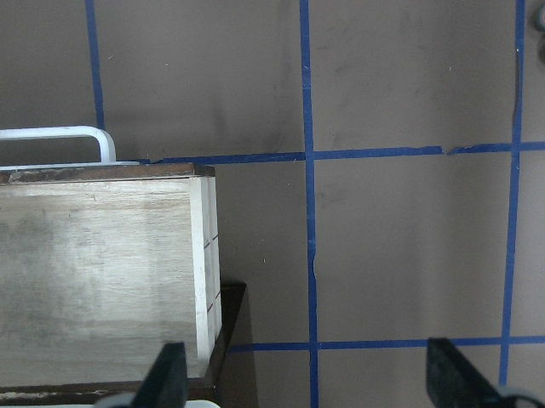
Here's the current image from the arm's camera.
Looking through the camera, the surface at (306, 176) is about 0.470 m away.
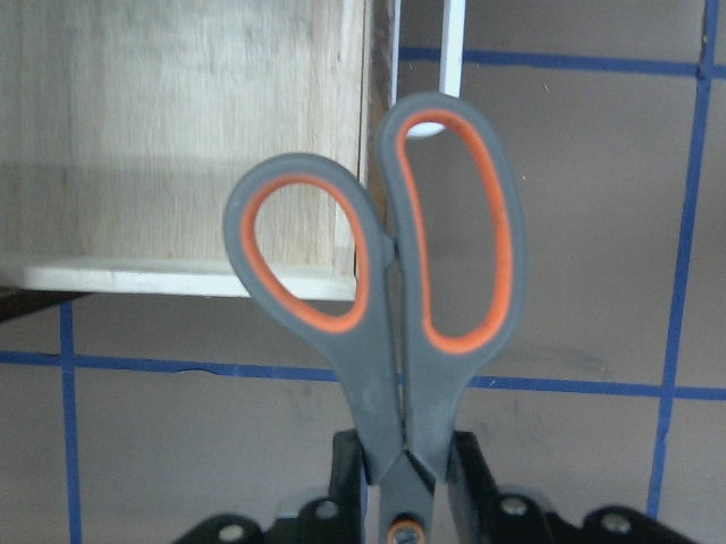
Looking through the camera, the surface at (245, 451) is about 0.430 m away.
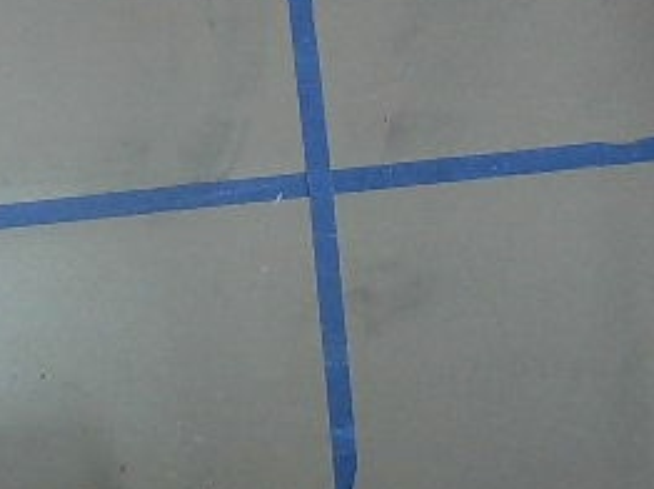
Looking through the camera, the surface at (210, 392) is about 0.478 m away.
